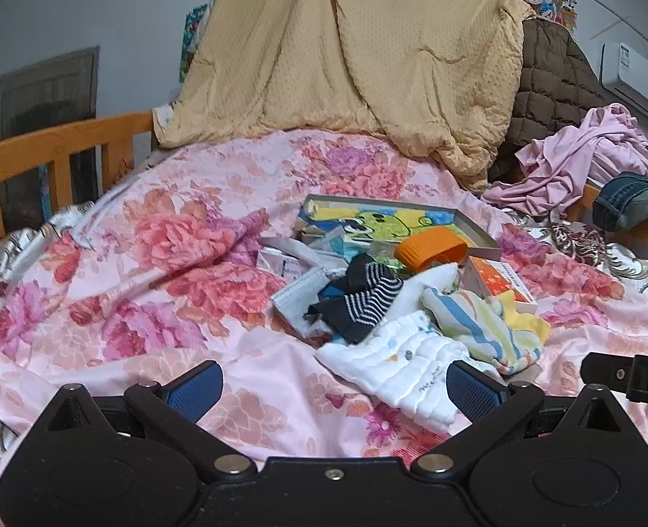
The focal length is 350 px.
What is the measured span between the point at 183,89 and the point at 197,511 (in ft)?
4.506

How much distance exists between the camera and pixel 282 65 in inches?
40.19

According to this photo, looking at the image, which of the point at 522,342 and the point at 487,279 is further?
the point at 487,279

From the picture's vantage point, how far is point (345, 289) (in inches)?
14.36

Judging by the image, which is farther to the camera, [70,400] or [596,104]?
[596,104]

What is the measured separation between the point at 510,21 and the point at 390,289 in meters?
1.104

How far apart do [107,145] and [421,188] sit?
0.792m

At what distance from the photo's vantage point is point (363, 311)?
1.047ft

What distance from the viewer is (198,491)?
48 mm

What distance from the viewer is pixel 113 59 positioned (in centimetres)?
122.4

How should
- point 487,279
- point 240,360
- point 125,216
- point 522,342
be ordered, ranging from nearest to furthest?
point 240,360 < point 522,342 < point 125,216 < point 487,279

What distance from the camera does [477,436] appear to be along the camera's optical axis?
65mm

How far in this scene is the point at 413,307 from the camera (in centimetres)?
34.5

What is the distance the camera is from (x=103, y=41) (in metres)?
1.176

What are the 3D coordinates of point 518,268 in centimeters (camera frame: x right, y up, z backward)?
(36.4, -0.6, -58.0)

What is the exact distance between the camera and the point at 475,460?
57 mm

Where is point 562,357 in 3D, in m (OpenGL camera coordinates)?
(0.286, -0.109, -0.333)

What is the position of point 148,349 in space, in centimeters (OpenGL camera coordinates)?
(-16.0, -7.6, -28.0)

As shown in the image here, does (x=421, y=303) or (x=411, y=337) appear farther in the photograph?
(x=421, y=303)

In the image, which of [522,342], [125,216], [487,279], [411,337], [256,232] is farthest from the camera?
[256,232]

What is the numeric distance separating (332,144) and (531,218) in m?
0.573

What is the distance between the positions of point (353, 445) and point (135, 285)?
0.256 metres

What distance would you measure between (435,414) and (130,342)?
267 millimetres
